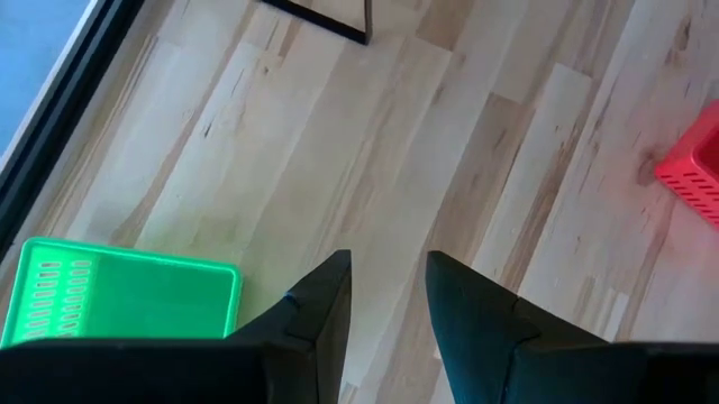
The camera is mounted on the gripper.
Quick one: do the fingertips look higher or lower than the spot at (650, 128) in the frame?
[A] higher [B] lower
B
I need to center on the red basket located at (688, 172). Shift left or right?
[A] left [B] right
B
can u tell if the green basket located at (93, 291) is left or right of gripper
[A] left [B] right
A
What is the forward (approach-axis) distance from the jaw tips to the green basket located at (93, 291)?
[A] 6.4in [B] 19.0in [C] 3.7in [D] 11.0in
A
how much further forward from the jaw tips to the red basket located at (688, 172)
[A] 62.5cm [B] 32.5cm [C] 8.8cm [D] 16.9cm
D
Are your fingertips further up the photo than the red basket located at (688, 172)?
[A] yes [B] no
B
